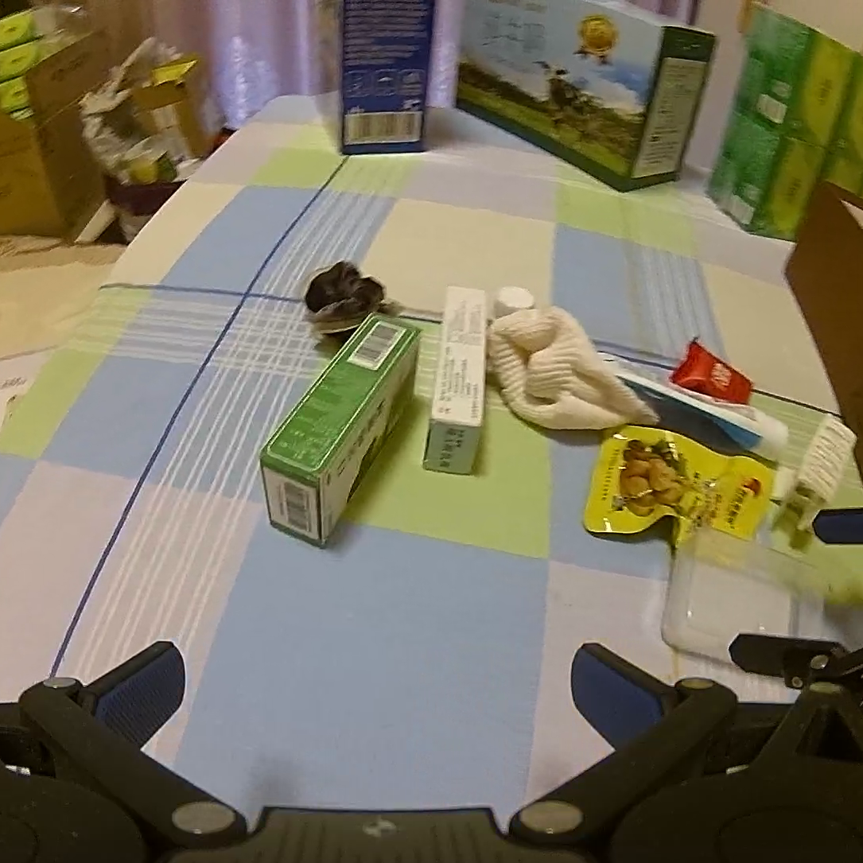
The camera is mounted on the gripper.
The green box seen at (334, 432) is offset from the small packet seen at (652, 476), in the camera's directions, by 17.3 centimeters to the left, 1.6 centimeters up and 4.4 centimeters back.
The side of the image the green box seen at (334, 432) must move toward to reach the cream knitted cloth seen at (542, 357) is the right.
